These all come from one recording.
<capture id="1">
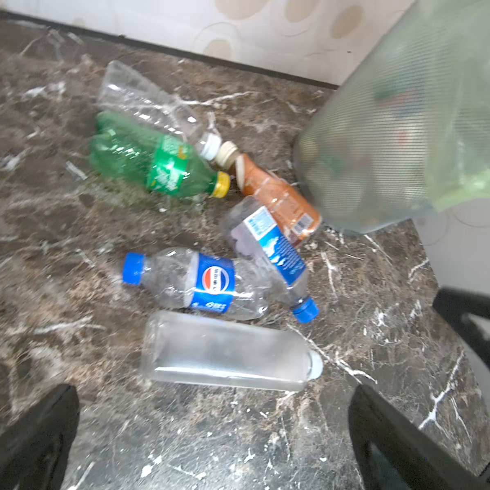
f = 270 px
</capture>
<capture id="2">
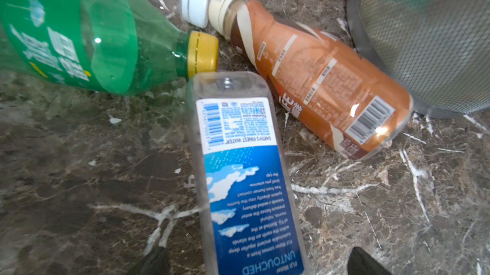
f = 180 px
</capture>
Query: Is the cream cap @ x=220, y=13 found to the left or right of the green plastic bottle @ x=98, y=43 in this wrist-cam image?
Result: Right
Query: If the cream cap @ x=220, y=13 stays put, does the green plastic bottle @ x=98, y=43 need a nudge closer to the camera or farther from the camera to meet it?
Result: Farther
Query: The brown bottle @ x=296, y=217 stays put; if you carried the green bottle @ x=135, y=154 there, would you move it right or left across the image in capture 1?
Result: Right
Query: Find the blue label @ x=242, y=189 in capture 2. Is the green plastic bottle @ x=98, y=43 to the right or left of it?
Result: Left
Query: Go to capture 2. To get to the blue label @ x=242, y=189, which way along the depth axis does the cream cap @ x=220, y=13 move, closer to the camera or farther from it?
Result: Closer
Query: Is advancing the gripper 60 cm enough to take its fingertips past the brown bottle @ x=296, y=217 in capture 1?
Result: Yep
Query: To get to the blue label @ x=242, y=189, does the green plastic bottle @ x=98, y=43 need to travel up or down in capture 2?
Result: Down
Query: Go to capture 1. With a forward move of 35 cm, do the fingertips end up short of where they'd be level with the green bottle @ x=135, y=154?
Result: Nope
